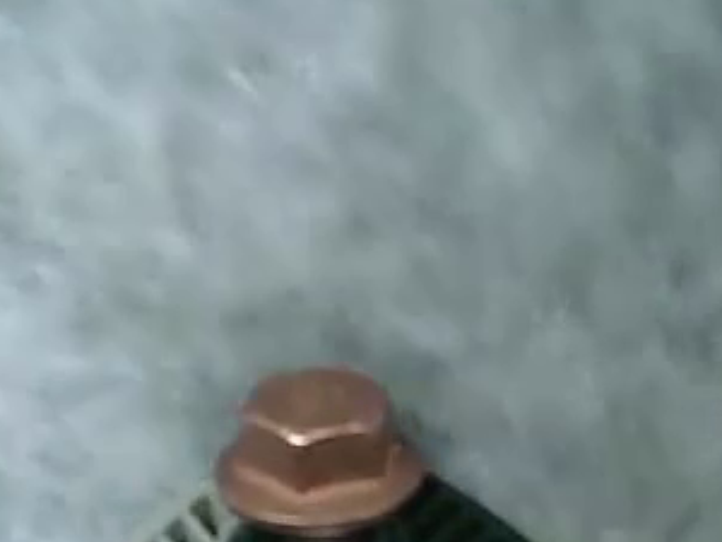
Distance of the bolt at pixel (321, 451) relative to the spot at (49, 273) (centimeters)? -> 3.3 centimetres.
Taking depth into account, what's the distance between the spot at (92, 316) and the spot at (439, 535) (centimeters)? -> 4.1 centimetres.
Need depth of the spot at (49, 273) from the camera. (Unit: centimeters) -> 11.0 centimetres.
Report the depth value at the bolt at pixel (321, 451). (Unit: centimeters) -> 10.4 centimetres.
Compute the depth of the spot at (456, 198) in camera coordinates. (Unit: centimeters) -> 11.0 centimetres.
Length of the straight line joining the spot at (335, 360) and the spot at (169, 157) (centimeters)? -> 2.7 centimetres.
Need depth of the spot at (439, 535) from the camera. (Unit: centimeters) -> 10.7 centimetres.
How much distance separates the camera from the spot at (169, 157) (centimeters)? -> 10.7 centimetres.
